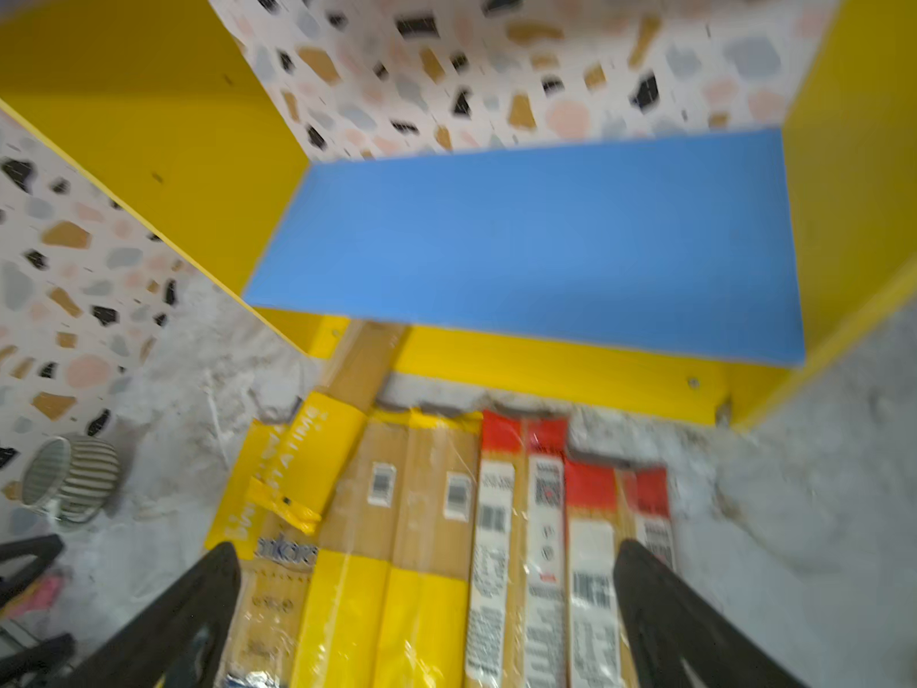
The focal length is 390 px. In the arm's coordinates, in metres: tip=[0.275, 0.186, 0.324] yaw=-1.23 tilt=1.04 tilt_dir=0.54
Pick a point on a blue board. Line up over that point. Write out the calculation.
Blue board: pixel (614, 245)
Where the gripper would land: (535, 579)
Gap right in the picture: about 0.106 m
Gap up in the picture: about 0.218 m
Picture right, in the arm's axes = (cos(yaw), sin(yaw)) = (cos(-1.23), sin(-1.23)) = (0.334, -0.942)
Picture up, in the arm's axes = (-sin(yaw), cos(yaw)) = (0.942, 0.334)
Move = gap right * picture right + gap up * picture up = 0.106 * (0.334, -0.942) + 0.218 * (0.942, 0.334) = (0.241, -0.027) m
New position = tip + move = (0.275, 0.186) + (0.241, -0.027) = (0.516, 0.159) m
Distance to move = sqrt(0.241^2 + (-0.027)^2) = 0.243 m
Lined up before moving (within 0.02 m)? 0.243 >= 0.02, so no
